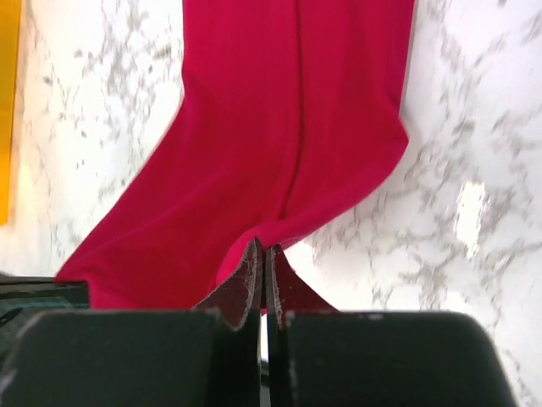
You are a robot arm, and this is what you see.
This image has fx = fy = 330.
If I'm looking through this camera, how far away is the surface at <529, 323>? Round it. 9 in, roughly.
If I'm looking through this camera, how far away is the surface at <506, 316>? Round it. 9 in, roughly.
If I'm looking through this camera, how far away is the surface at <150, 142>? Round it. 14 in, roughly.
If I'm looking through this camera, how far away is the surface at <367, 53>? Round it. 10 in, roughly.
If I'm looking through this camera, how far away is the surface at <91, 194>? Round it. 16 in, roughly.
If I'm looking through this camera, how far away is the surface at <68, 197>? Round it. 17 in, roughly.
